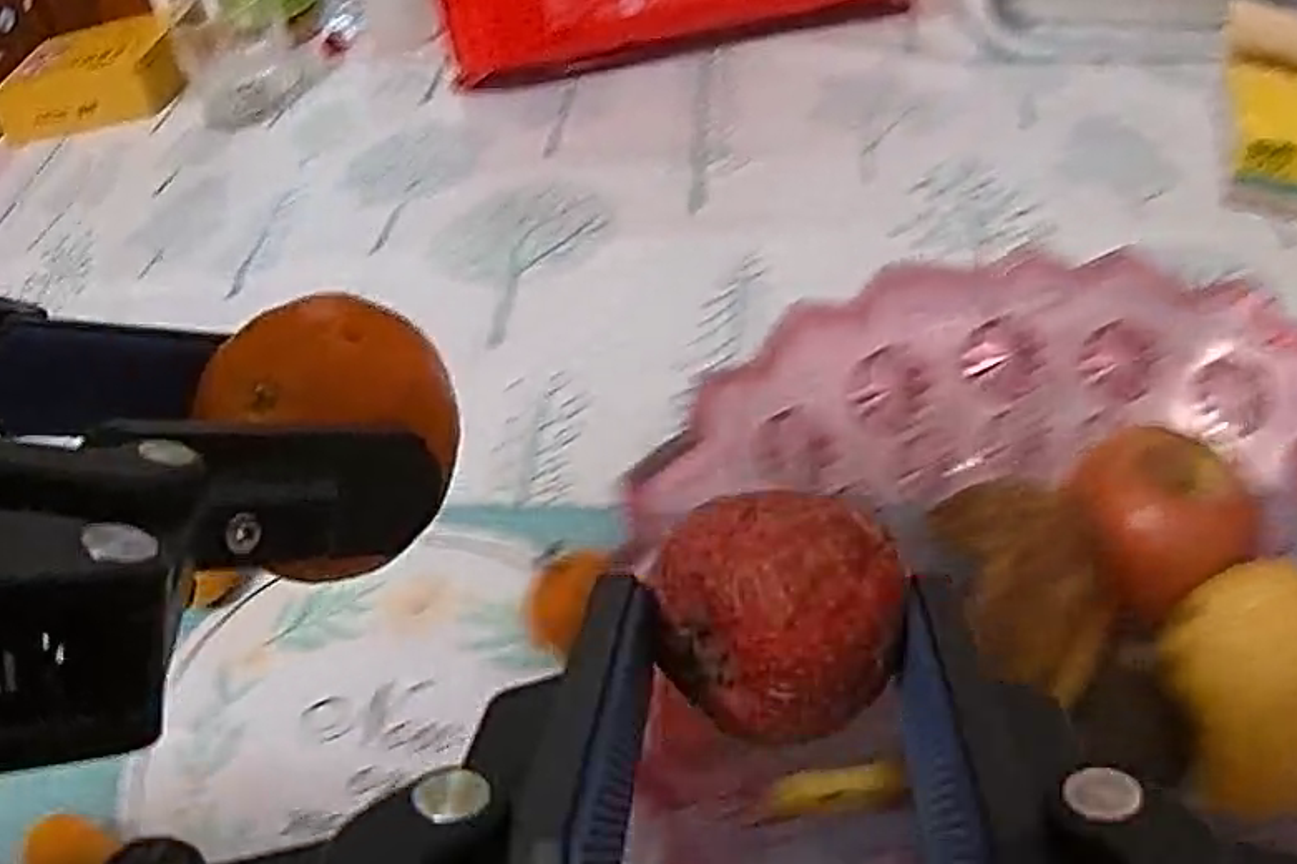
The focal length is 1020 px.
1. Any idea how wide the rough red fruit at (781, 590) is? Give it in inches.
1.0 inches
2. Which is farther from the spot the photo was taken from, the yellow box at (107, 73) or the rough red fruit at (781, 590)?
the yellow box
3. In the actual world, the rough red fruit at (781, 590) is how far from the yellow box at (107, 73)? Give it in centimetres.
77.6 centimetres
